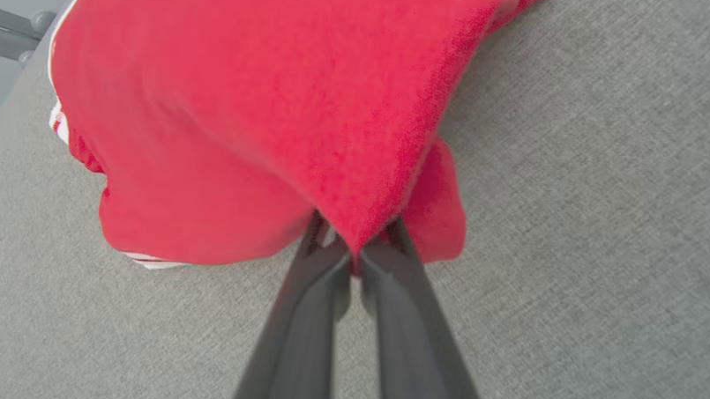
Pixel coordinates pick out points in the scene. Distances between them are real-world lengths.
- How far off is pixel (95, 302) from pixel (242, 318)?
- Best guess: 94 millimeters.
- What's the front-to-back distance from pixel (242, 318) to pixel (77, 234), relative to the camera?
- Looks like 43 millimeters.
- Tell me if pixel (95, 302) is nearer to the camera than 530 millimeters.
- yep
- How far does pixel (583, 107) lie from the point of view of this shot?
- Roughly 144 millimeters.
